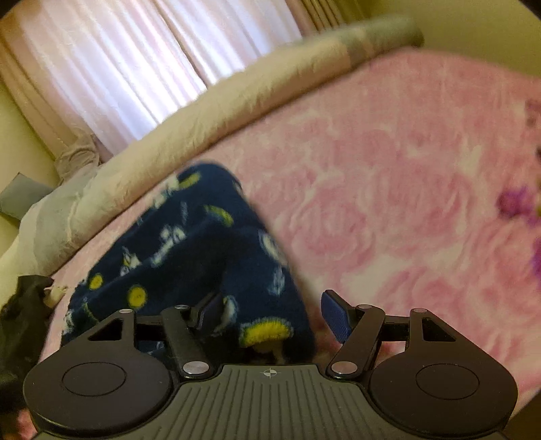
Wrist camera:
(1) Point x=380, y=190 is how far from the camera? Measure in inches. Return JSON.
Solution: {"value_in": 10.3}
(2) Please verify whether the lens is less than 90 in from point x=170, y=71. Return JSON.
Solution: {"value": true}
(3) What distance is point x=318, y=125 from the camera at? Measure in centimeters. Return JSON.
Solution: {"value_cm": 45.6}
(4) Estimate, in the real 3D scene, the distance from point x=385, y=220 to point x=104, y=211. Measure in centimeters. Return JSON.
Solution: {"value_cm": 80.4}
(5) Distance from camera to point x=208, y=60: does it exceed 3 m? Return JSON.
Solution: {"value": false}
